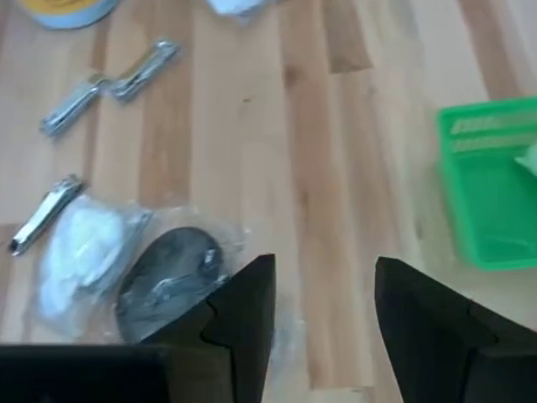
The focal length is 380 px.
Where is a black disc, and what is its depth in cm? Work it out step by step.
Pixel: (171, 277)
Opposite edges: (116, 315), (216, 242)
Apparent size = √((216 − 116)² + (315 − 242)²) = 124 px
Actual size ≈ 9.1 cm
Distance from the camera = focal length × actual size / apparent size = 380 × 9.1 / 124 = 27.9 cm
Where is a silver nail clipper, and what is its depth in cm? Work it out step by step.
Pixel: (70, 187)
Opposite edges: (9, 250), (77, 177)
Apparent size = √((77 − 9)² + (250 − 177)²) = 100 px
Actual size ≈ 7.9 cm
Distance from the camera = focal length × actual size / apparent size = 380 × 7.9 / 100 = 30.0 cm
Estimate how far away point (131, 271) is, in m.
0.294
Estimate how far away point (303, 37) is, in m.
0.365
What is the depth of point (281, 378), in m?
0.263
